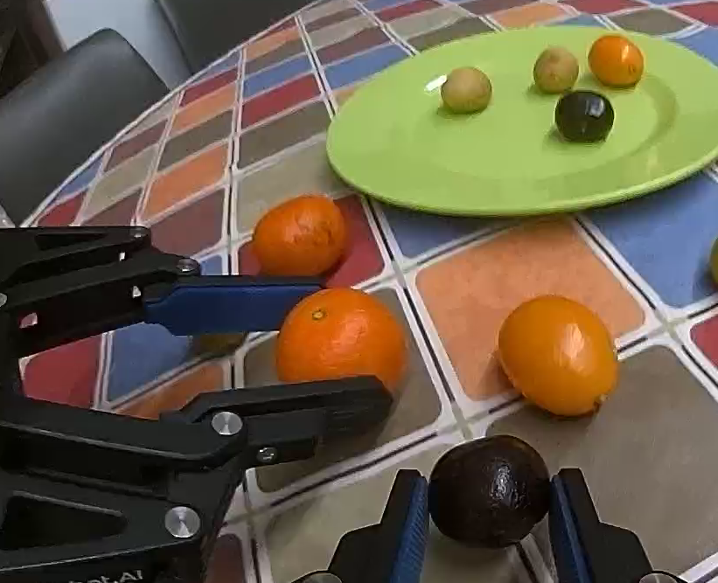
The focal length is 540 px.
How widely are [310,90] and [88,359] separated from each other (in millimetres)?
266

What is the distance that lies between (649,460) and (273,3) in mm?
1226

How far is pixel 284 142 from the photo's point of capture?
0.348m

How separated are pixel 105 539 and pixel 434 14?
52.7 centimetres

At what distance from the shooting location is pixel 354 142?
0.909ft

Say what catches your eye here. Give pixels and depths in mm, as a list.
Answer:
- big orange (339,343): 148 mm
- dark fruit (491,505): 104 mm

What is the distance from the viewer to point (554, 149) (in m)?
0.240

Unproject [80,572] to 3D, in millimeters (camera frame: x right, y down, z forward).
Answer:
(-52, 46, 77)

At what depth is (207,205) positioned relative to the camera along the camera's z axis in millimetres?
322

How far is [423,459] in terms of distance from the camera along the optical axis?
15.5 centimetres

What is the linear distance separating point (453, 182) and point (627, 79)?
133mm

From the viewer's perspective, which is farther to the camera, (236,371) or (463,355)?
(236,371)

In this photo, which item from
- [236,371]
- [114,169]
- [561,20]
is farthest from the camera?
[114,169]

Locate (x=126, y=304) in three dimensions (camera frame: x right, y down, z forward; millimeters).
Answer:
(-72, 3, 155)

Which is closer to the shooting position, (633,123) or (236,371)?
(236,371)

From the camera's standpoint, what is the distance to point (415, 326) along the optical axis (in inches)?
7.62

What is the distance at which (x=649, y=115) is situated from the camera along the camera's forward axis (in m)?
0.240

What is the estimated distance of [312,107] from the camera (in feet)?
1.250
